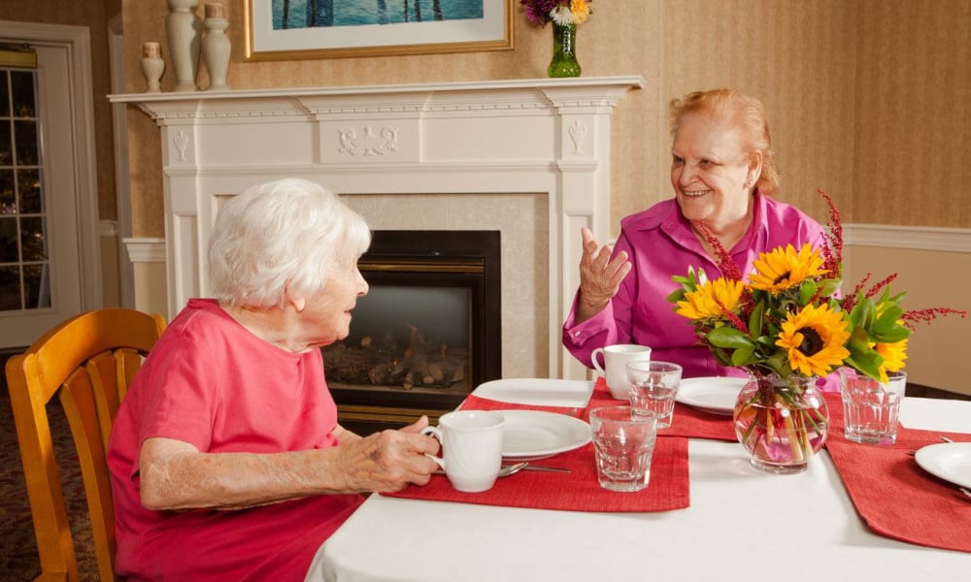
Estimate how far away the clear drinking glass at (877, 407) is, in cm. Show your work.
Endpoints: (852, 368), (852, 441)
Real span ≈ 10.3 cm
Span in pixels = 441 − 368 = 73 px
Focal length ≈ 860 px
Distance = focal length × real span ÷ span in pixels = 860 × 10.3 ÷ 73 = 121.3 cm
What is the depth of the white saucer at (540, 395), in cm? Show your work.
Endpoints: (475, 389), (591, 395)
Real span ≈ 21.0 cm
Span in pixels = √((591 − 475)² + (395 − 389)²) = 116 px
Distance = focal length × real span ÷ span in pixels = 860 × 21.0 ÷ 116 = 155.7 cm
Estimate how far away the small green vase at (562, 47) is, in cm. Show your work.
Endpoints: (564, 24), (564, 77)
Real span ≈ 19.7 cm
Span in pixels = 77 − 24 = 53 px
Distance = focal length × real span ÷ span in pixels = 860 × 19.7 ÷ 53 = 319.7 cm
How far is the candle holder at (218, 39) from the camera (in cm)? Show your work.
Endpoints: (217, 0), (216, 90)
Real span ≈ 37.2 cm
Span in pixels = √((217 − 216)² + (90 − 0)²) = 90 px
Distance = focal length × real span ÷ span in pixels = 860 × 37.2 ÷ 90 = 355.5 cm
